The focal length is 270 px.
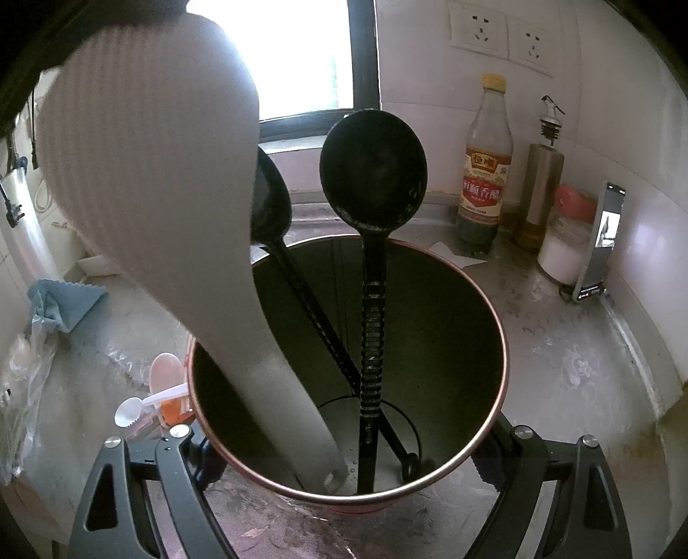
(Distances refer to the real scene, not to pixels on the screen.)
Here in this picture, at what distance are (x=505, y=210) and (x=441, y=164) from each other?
0.130 m

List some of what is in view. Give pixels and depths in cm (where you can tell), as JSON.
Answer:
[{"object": "small white spoon", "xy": [133, 409], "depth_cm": 17.1}, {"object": "round can", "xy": [456, 413]}]

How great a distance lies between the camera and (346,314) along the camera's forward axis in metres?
0.126

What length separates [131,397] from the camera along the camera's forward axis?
181mm

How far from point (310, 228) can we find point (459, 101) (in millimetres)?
295

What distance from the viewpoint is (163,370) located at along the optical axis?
0.185 m

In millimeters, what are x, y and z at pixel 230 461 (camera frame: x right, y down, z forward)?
(-30, 41, 54)

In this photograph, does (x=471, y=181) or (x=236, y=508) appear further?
(x=471, y=181)

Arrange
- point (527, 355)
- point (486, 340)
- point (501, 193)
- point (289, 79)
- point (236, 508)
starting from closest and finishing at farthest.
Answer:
point (486, 340)
point (236, 508)
point (527, 355)
point (501, 193)
point (289, 79)

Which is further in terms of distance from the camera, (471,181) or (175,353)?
(471,181)

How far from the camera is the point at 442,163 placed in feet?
1.109

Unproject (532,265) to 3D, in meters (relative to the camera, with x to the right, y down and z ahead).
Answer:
(0.258, -0.049, 0.306)

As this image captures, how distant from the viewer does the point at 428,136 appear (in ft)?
1.034

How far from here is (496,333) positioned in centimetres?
8.2

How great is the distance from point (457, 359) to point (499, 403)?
4.2cm

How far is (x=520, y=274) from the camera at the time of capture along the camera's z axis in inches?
11.47

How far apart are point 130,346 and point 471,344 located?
328 millimetres

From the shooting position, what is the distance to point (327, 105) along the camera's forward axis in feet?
1.364
